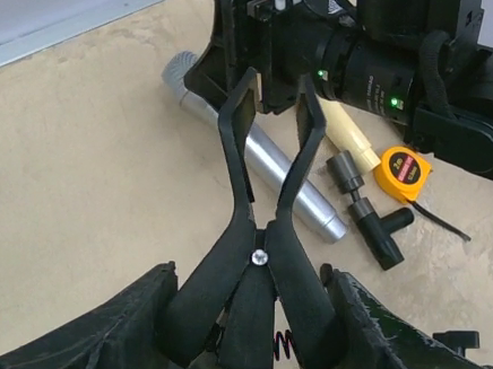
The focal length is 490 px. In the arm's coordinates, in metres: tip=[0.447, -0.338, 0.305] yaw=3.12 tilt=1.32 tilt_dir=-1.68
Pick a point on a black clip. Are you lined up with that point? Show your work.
Black clip: pixel (252, 307)
Where the gripper would land, going straight down: (254, 277)
Error right in the picture: about -0.007 m
Error up in the picture: about -0.015 m
Picture right, in the arm's axes = (cos(yaw), sin(yaw)) = (cos(3.12), sin(3.12)) = (-1.000, 0.022)
Picture up, in the arm's axes = (-sin(yaw), cos(yaw)) = (-0.022, -1.000)
Move = error right * picture right + error up * picture up = -0.007 * (-1.000, 0.022) + (-0.015) * (-0.022, -1.000) = (0.007, 0.015) m
Target = tip + move = (0.447, -0.338) + (0.007, 0.015) = (0.454, -0.323) m
Length of the move = sqrt(0.007^2 + 0.015^2) = 0.017 m
Lined up (within 0.02 m)? 0.017 < 0.02, so yes
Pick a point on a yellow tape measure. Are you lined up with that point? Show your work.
Yellow tape measure: pixel (405, 168)
Where the gripper would land, going straight down: (254, 277)
Error right in the picture: about 0.238 m
Error up in the picture: about 0.223 m
Picture right, in the arm's axes = (cos(yaw), sin(yaw)) = (cos(3.12), sin(3.12)) = (-1.000, 0.022)
Picture up, in the arm's axes = (-sin(yaw), cos(yaw)) = (-0.022, -1.000)
Move = error right * picture right + error up * picture up = 0.238 * (-1.000, 0.022) + 0.223 * (-0.022, -1.000) = (-0.243, -0.218) m
Target = tip + move = (0.447, -0.338) + (-0.243, -0.218) = (0.204, -0.556) m
Length of the move = sqrt((-0.243)^2 + (-0.218)^2) = 0.326 m
Lined up (within 0.02 m)? 0.326 >= 0.02, so no
